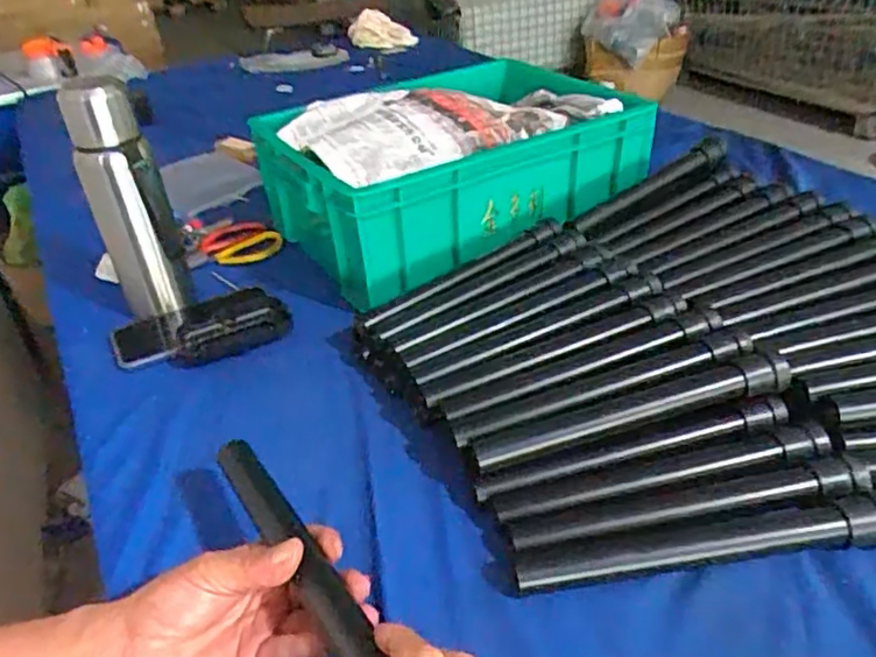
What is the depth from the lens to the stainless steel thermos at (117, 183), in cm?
68.7
